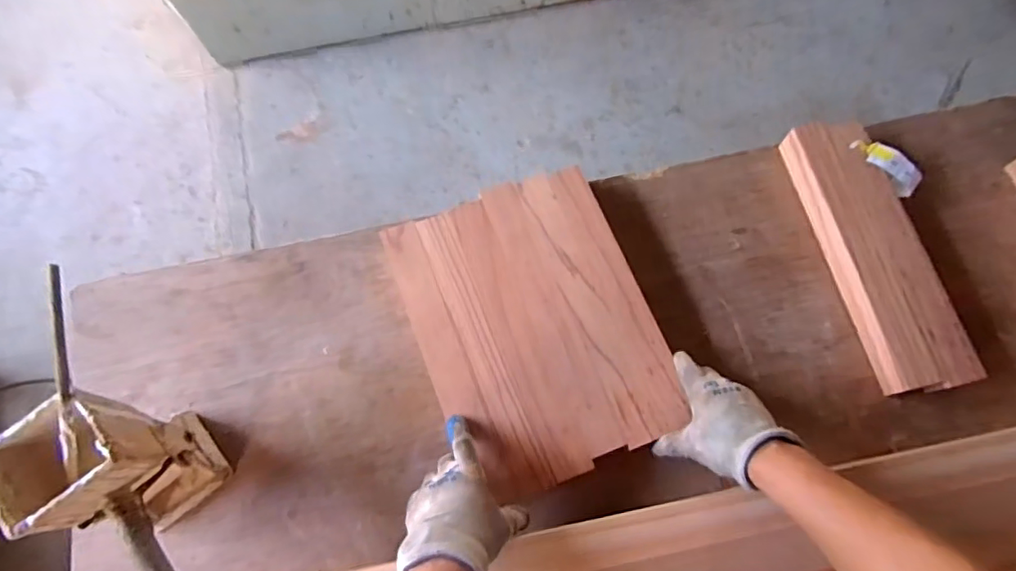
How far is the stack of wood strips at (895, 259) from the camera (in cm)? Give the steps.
Edge pixels: (806, 124), (938, 390)
Real size ~ 39.2 cm
Size in the image = sqrt((938 - 806)**2 + (390 - 124)**2) = 297 px
Focal length ~ 540 px
Depth = focal length * real size / size in the image = 540 * 39.2 / 297 = 71.3 cm
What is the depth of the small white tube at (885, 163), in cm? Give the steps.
Edge pixels: (856, 140), (912, 196)
Real size ~ 10.5 cm
Size in the image = sqrt((912 - 856)**2 + (196 - 140)**2) = 79 px
Depth = focal length * real size / size in the image = 540 * 10.5 / 79 = 71.8 cm
